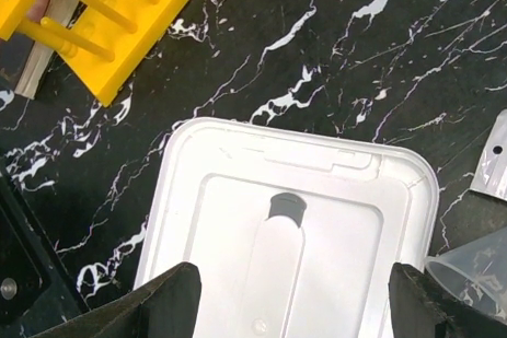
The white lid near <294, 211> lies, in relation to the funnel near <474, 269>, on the left side of it in the image.
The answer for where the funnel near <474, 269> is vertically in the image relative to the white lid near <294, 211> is down.
